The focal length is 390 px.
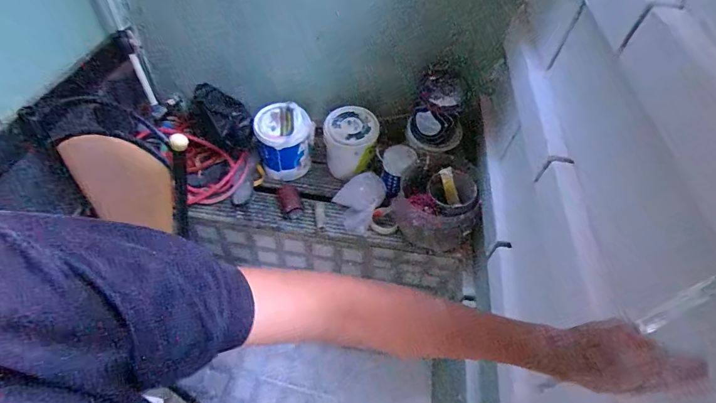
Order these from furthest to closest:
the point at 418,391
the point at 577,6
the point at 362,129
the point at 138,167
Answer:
the point at 418,391, the point at 362,129, the point at 138,167, the point at 577,6

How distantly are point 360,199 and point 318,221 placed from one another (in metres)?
0.15

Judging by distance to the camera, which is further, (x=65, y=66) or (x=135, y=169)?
(x=65, y=66)

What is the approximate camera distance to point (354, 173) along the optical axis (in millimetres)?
1276

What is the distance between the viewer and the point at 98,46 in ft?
3.89

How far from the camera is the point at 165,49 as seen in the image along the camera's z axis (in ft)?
3.97

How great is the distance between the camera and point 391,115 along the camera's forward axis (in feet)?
4.00

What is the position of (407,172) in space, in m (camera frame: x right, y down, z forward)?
(0.156, -0.090, 1.224)

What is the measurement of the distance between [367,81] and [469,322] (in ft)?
3.19

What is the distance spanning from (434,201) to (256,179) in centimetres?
57.8

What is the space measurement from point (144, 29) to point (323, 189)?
70.4cm

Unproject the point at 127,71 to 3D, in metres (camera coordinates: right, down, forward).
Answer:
(-0.742, -0.419, 1.248)

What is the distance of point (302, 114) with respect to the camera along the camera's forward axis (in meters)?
1.20

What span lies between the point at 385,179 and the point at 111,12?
91.2 cm

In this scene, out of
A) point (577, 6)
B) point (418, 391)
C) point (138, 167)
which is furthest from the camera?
point (418, 391)

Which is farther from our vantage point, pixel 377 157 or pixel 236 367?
pixel 236 367

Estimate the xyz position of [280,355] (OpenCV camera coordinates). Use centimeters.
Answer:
(-28.5, 56.6, 142.6)

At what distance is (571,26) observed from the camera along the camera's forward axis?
81.8cm

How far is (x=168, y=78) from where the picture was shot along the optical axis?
51.50 inches

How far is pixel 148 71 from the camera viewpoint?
125.6 cm

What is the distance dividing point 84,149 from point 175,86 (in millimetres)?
458

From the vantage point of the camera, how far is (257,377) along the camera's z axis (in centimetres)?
139.6
